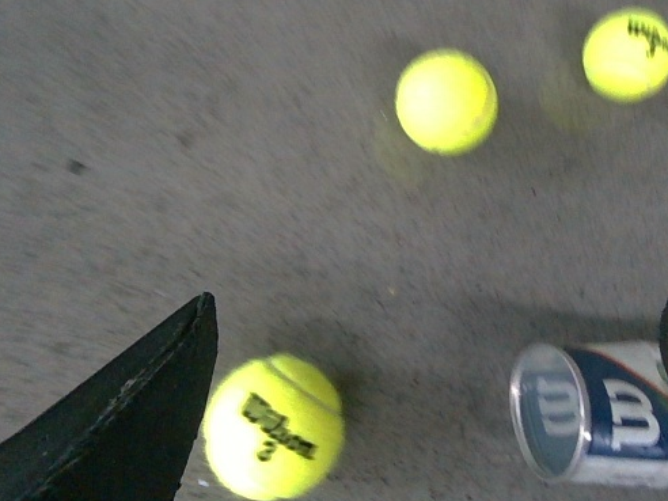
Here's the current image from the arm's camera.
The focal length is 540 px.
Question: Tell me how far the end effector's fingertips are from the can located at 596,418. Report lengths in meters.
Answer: 0.236

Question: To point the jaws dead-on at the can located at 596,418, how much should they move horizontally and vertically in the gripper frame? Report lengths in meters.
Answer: right 0.106, down 0.177

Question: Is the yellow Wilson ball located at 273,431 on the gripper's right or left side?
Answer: left

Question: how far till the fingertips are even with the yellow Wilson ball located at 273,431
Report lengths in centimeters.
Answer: 9.6

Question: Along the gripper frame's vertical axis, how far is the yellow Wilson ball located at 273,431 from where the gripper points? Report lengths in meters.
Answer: down 0.160

